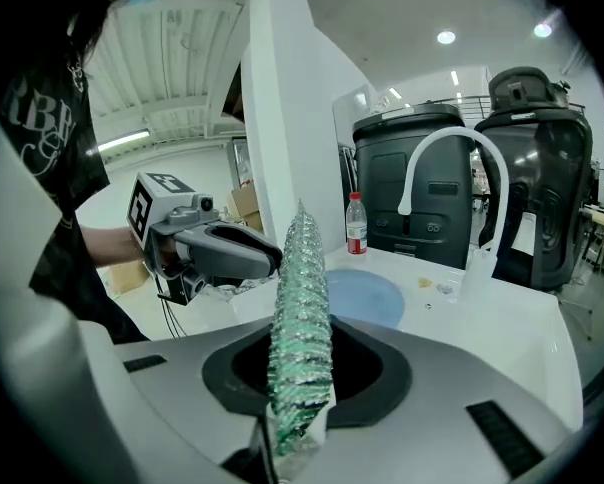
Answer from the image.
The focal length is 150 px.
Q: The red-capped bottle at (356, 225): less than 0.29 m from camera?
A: No
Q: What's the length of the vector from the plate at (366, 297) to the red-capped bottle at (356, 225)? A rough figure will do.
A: About 0.21 m
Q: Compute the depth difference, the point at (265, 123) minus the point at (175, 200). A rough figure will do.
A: About 0.34 m
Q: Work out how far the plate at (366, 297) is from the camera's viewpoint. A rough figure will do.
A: About 0.36 m
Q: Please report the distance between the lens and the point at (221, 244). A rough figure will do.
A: About 0.14 m
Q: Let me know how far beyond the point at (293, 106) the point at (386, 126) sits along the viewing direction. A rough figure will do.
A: About 0.09 m
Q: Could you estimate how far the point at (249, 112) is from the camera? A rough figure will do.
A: About 1.12 m
